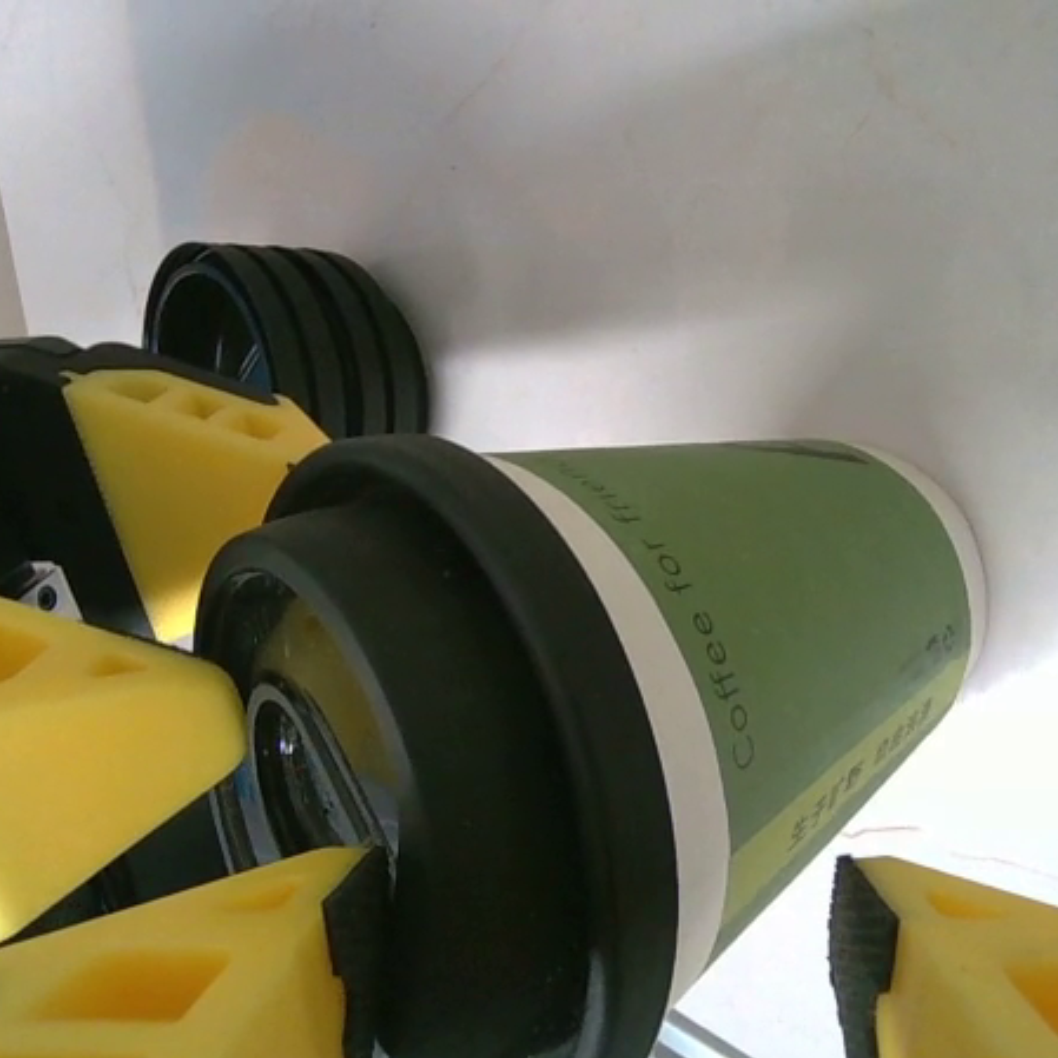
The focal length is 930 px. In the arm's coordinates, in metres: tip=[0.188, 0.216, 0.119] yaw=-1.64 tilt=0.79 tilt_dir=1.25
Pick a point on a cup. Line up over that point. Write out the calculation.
Cup: pixel (795, 637)
Where the gripper would land: (614, 896)
Offset right in the picture ≈ -0.003 m
Offset up in the picture ≈ 0.018 m
Picture right, in the arm's axes = (cos(yaw), sin(yaw)) = (cos(-1.64), sin(-1.64)) = (-0.069, -0.998)
Picture up, in the arm's axes = (-sin(yaw), cos(yaw)) = (0.998, -0.069)
Move = offset right * picture right + offset up * picture up = -0.003 * (-0.069, -0.998) + 0.018 * (0.998, -0.069) = (0.018, 0.002) m
Target = tip + move = (0.188, 0.216) + (0.018, 0.002) = (0.206, 0.218) m
Distance to move = sqrt(0.018^2 + 0.002^2) = 0.018 m
Lined up already (within 0.02 m)? 0.018 < 0.02, so yes
